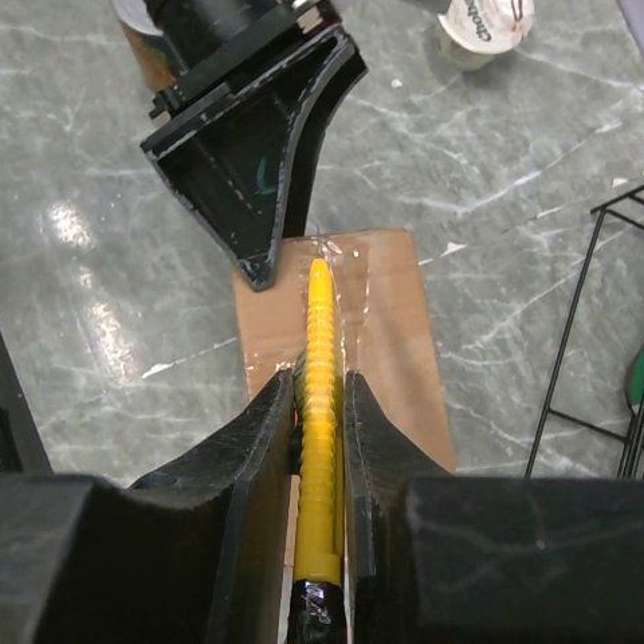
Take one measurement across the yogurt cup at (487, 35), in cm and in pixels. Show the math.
Physical size ≈ 8.2 cm
Edge pixels: (438, 35), (526, 35)
Size in pixels = 526 − 438 = 88 px
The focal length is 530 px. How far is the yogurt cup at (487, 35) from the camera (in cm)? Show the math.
Distance from the camera = focal length × physical size / size in pixels = 530 × 8.2 / 88 = 49.4 cm
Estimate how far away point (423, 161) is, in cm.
52.5
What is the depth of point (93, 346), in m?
0.472
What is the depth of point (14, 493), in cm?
3.4
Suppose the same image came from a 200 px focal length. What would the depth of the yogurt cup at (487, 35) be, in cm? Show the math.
Distance from the camera = focal length × physical size / size in pixels = 200 × 8.2 / 88 = 18.6 cm
